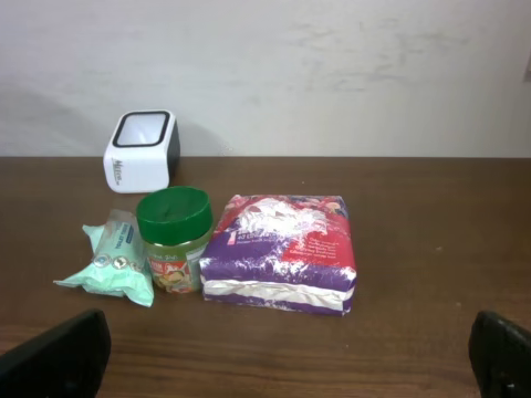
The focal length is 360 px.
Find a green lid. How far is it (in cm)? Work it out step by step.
Position in the image: (174, 215)
Edge pixels: (139, 222), (209, 208)
Span in pixels = sqrt((209 - 139)^2 + (222 - 208)^2) = 71 px
Physical span ≈ 6.0 cm
Distance from the camera = focal length * physical span / span in pixels = 360 * 6.0 / 71 = 30.4 cm
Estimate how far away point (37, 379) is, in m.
0.069
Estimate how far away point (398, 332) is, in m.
0.300
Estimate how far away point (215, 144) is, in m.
0.633
